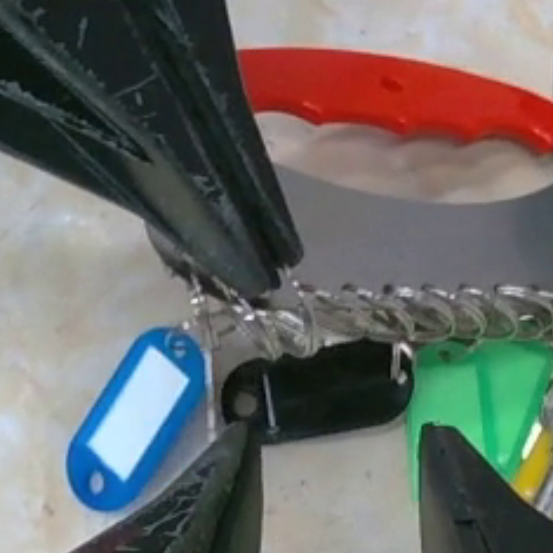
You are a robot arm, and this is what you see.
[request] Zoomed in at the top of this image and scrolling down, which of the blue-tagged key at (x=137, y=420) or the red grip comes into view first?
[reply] The red grip
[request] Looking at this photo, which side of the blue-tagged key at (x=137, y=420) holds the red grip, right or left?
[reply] Right
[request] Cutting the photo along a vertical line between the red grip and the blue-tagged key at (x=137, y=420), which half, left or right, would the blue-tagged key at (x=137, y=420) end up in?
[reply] Left
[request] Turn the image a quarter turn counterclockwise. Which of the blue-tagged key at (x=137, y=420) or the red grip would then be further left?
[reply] The red grip
